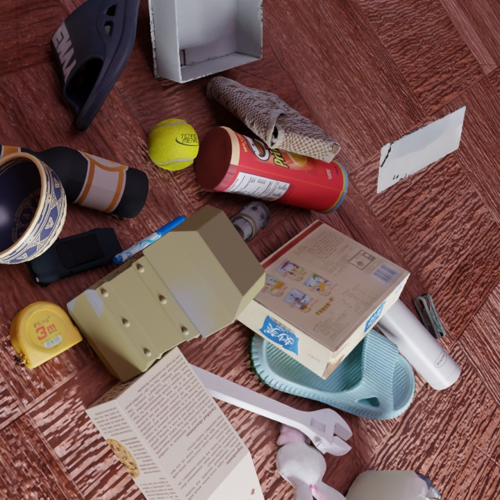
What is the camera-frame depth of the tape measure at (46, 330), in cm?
64.8
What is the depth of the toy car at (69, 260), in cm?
70.0
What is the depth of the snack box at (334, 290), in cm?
83.2
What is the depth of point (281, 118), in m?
0.87
